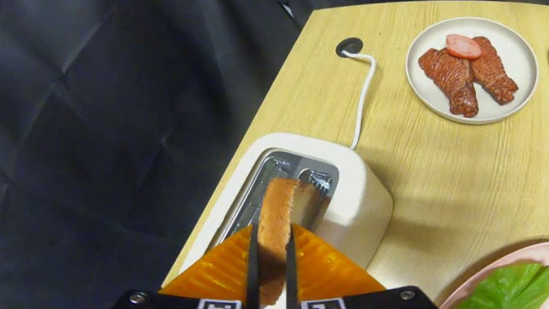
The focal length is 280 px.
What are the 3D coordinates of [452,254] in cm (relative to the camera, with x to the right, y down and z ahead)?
(20.1, 14.1, 25.0)

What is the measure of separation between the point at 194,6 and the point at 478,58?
2.588 ft

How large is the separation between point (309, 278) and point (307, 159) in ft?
0.436

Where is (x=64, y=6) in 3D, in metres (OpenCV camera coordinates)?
(-0.569, -0.420, 0.465)

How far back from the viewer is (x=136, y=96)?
2.248ft

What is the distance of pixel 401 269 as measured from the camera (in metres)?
0.277

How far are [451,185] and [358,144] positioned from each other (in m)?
0.153

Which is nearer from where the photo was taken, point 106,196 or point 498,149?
point 498,149

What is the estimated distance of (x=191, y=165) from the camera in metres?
0.842

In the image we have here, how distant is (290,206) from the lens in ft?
0.512

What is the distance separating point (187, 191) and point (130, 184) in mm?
188

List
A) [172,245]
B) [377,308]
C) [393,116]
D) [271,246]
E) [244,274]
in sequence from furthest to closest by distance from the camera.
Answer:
[172,245]
[393,116]
[271,246]
[244,274]
[377,308]

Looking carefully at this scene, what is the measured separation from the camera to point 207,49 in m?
0.824

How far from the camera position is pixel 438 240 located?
0.268m

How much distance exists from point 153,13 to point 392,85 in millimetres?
708

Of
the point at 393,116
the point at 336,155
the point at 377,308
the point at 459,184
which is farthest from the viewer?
the point at 393,116

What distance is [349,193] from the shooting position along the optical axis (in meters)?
0.184

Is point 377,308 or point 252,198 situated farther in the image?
point 252,198

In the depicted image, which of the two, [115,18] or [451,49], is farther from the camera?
[115,18]

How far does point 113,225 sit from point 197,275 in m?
0.749

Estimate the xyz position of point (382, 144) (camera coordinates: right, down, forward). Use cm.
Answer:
(15.1, -1.3, 36.4)

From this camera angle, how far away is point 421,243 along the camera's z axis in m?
0.278

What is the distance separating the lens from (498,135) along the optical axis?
265 millimetres
